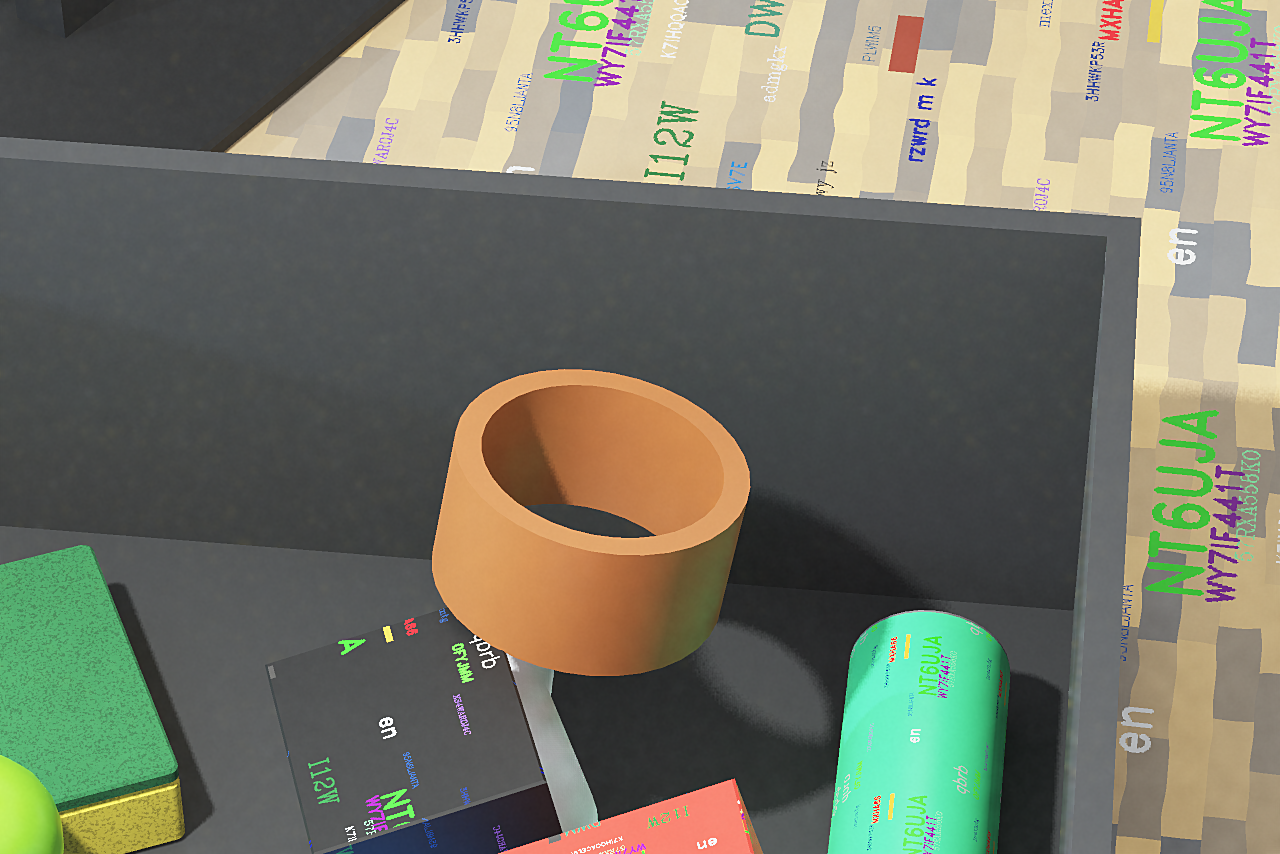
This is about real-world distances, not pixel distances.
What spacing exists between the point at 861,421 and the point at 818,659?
0.09 metres

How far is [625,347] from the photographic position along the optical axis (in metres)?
1.42

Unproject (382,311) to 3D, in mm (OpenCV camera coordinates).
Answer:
(-85, -38, 1425)

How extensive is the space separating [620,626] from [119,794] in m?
0.18

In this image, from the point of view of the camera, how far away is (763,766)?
4.677 ft

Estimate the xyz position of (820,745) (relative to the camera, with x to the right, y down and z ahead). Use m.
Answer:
(0.060, 0.106, 1.433)

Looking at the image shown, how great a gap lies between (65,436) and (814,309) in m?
0.27

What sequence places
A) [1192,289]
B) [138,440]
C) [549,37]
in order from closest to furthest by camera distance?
[138,440] < [1192,289] < [549,37]

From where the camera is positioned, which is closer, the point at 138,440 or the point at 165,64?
the point at 138,440

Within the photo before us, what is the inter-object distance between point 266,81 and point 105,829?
15.96 inches

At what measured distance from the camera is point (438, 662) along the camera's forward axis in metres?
1.32

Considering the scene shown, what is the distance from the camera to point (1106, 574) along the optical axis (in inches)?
49.34

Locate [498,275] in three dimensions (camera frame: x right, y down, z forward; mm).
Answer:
(-46, -50, 1408)

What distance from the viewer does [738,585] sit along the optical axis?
4.886 ft

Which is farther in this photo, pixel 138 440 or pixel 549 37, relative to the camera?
pixel 549 37

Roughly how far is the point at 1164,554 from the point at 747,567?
14.8 cm

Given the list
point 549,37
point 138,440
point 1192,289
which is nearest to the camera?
point 138,440

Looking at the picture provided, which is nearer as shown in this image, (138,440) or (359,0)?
(138,440)

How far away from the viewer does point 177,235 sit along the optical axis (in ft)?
4.63

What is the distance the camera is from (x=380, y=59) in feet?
5.63

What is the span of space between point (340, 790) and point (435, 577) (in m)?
0.09

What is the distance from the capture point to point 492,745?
4.224ft

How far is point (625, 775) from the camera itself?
4.668 ft
